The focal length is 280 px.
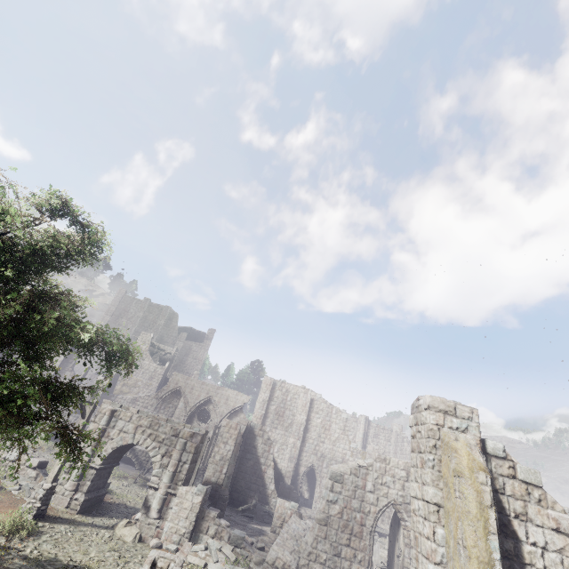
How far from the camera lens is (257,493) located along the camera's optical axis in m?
22.7

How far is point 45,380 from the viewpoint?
5.15 m

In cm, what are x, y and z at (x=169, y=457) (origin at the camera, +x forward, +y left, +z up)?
(1538, 623, -935)

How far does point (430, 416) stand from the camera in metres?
7.88

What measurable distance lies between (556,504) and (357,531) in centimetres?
992

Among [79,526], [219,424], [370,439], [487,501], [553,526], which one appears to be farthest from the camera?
[370,439]

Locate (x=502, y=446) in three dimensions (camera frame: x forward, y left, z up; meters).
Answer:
(7.60, -5.83, -4.33)

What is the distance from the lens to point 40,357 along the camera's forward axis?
6.45m

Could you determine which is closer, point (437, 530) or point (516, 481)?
point (437, 530)

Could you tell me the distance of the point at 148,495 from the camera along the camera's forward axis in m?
14.5

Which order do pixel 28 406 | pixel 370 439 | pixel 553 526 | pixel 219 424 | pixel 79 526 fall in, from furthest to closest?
pixel 370 439 > pixel 219 424 > pixel 79 526 > pixel 553 526 > pixel 28 406

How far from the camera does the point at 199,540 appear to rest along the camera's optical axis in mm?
13727

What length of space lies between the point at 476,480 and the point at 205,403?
110 ft

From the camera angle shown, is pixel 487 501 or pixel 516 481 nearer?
pixel 487 501

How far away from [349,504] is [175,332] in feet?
162

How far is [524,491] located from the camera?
7.16 m

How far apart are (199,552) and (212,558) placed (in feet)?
2.53

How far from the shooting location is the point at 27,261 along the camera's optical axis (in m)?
5.87

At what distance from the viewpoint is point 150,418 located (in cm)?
1622

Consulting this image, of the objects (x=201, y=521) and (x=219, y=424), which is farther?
(x=219, y=424)

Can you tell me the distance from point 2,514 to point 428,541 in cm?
1605

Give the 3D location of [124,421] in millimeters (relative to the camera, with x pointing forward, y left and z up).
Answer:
(16031, 9043, -7740)

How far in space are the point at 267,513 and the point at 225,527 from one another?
867 cm
